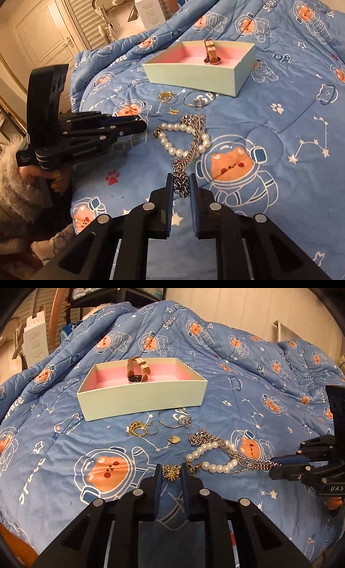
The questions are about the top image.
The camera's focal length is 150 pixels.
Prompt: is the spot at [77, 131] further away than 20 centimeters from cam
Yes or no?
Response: No.

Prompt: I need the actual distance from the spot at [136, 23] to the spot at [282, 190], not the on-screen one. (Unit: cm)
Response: 164.4 centimeters.

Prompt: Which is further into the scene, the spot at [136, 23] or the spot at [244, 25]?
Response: The spot at [136, 23].

